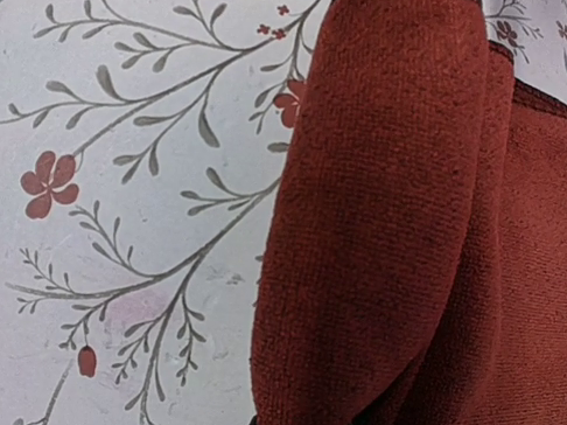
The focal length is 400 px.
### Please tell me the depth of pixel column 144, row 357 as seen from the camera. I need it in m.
About 0.09 metres

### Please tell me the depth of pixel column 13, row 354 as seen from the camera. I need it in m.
About 0.09 metres

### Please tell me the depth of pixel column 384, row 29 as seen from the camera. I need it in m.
About 0.08 metres

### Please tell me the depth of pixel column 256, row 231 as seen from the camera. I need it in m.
About 0.11 metres

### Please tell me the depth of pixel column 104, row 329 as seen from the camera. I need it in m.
About 0.09 metres

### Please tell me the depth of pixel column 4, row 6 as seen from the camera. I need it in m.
About 0.10 metres

